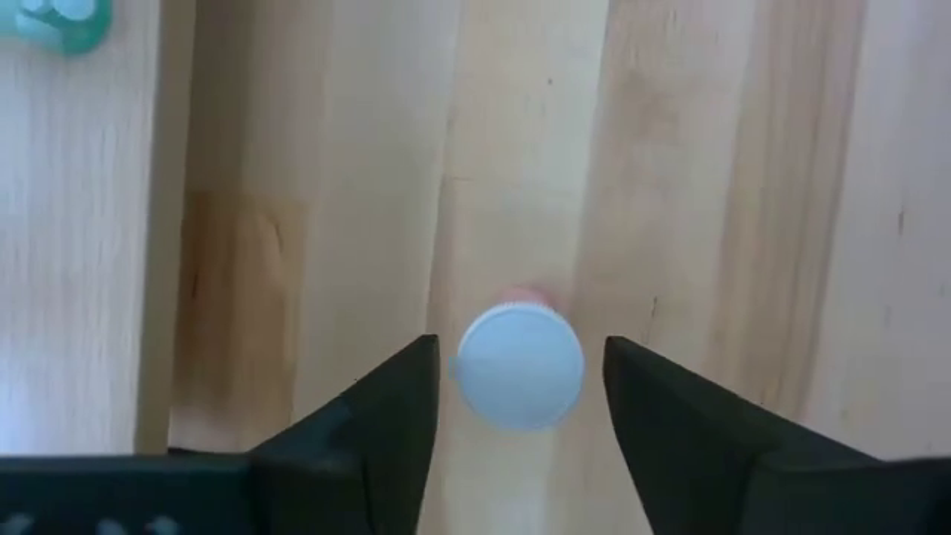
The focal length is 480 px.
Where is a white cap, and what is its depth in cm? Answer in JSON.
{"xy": [519, 369], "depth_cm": 9.7}
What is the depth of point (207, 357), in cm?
16.6
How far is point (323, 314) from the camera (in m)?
0.162
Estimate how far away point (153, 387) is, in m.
0.127
